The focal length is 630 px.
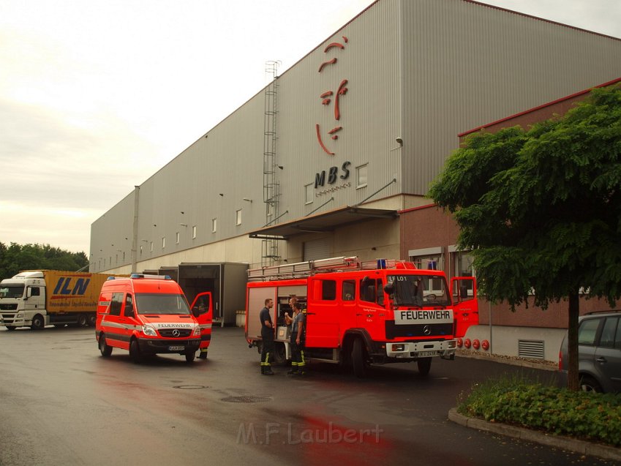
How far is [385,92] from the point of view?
92.9 ft

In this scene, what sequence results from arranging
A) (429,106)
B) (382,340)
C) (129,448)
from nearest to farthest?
(129,448), (382,340), (429,106)

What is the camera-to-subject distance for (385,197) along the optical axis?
91.0ft

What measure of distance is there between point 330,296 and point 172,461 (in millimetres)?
9641

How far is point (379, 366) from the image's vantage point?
18.5 meters

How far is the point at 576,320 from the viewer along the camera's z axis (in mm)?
9096

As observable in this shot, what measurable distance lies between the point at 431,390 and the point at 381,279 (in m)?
2.98

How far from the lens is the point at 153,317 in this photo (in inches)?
737

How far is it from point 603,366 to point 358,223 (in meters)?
20.4

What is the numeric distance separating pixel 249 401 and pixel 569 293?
5.93 metres

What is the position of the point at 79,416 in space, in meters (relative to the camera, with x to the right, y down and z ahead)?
(-3.56, 2.83, 9.72)

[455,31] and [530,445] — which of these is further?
[455,31]

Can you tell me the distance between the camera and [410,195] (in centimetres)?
2683

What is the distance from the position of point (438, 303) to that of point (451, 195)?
5.93m

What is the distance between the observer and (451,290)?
15955 mm

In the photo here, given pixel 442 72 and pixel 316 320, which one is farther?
pixel 442 72

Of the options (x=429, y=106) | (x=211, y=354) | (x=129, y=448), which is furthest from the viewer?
(x=429, y=106)

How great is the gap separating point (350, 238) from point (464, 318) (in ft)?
44.7

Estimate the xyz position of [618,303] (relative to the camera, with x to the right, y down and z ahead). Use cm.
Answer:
(808, 184, 1658)

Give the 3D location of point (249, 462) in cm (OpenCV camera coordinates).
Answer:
(-68, 254, 698)

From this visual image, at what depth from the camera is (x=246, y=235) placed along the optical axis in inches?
1695

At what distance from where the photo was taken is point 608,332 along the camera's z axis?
31.4 feet

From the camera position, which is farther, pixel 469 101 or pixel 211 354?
pixel 469 101
